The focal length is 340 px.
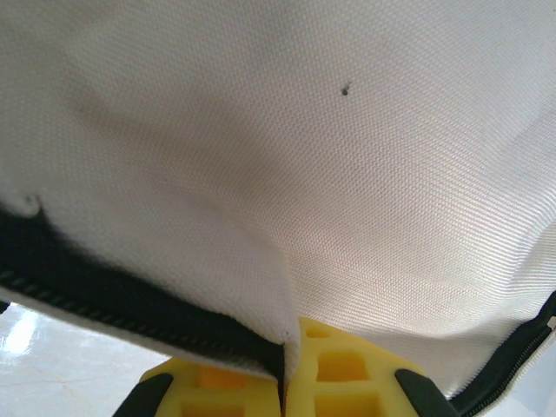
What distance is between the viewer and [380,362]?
0.217 ft

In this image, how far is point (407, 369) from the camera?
0.209ft

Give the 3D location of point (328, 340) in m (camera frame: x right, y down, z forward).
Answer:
(0.011, 0.029, 0.076)

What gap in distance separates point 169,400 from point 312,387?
0.95 inches

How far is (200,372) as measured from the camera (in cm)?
6.5

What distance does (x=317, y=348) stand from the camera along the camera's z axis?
7.2 centimetres

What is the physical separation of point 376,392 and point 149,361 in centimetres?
11.5

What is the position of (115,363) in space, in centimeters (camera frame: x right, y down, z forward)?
(-6.6, 6.3, 13.7)

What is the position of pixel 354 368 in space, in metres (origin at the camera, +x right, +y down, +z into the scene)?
(0.016, 0.034, 0.071)

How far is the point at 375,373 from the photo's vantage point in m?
0.063

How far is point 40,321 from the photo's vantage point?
12.2cm

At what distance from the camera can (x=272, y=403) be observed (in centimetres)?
5.5

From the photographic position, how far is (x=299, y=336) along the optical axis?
0.074m

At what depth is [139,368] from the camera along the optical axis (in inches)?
5.57

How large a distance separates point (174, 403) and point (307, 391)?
0.022 metres
